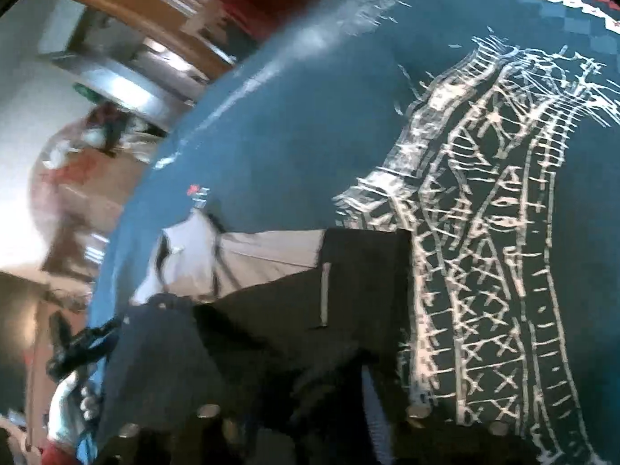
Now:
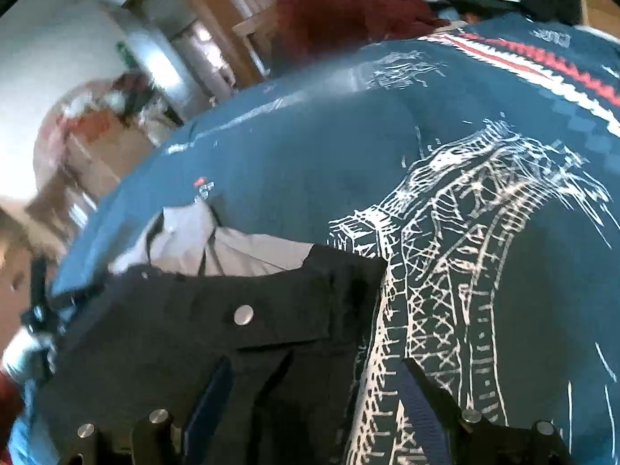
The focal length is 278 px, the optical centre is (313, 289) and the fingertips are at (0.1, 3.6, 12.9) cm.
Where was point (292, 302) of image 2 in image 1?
[313, 307]
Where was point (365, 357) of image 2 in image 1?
[410, 355]
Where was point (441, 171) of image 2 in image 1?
[446, 109]
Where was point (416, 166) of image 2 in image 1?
[414, 109]
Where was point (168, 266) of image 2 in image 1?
[183, 288]
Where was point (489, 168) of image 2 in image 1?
[501, 92]
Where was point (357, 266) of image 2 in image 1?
[374, 243]
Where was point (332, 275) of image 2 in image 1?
[350, 260]
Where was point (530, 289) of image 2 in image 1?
[591, 238]
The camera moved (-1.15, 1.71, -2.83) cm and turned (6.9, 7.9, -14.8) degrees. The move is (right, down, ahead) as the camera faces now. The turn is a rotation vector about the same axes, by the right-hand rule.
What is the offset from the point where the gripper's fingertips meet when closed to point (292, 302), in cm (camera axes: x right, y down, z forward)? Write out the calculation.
In image 1: (313, 307)
Lens distortion: small
With the camera's turn undone = (313, 307) rotated by (-6.9, -7.9, 14.8) degrees = (265, 335)
Shift in y = 335 - 302 = 33 px
Pixels from centre = 335 - 289 = 46 px
Depth = (focal length * move down - pixels from centre * move ahead) / shift = (278 * 1.71 - 46 * (-2.83)) / 33 = (475.38 - (-130.18)) / 33 = 605.56 / 33 = 18.4 cm
Right of the camera = (x - centre x) * depth / focal length = (292 - 313) * 18.4 / 278 = -1.4 cm
Down from the camera = (y - centre y) * depth / focal length = (302 - 289) * 18.4 / 278 = 0.9 cm
Offset = (right, down, depth) - fingertips = (-1.4, 0.9, 18.4) - (0.1, 3.6, 12.9) = (-1.5, -2.7, 5.5) cm
If I closed now, would that point be between the fingertips? no
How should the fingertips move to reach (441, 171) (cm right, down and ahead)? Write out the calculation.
In image 1: (446, 109)
Lens distortion: too large to triangulate
Depth ~ 18.0 cm
Right of the camera ~ 9.7 cm
Down from the camera ~ -8.8 cm
Offset = (right, down, depth) - fingertips = (9.7, -8.8, 18.0) - (0.1, 3.6, 12.9) = (9.6, -12.4, 5.1) cm
If I closed now, would that point be between the fingertips? no
